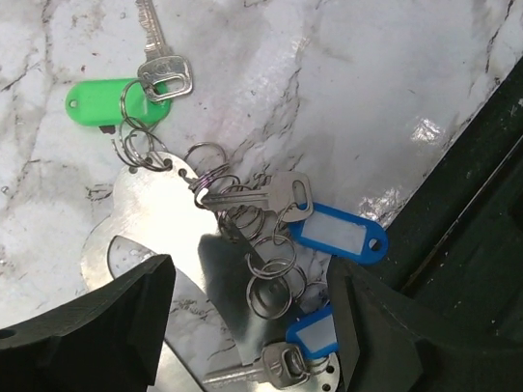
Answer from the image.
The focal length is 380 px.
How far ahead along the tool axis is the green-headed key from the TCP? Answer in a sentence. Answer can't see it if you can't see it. The gripper's remaining advance to be level with the green-headed key is 8 cm.
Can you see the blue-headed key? yes
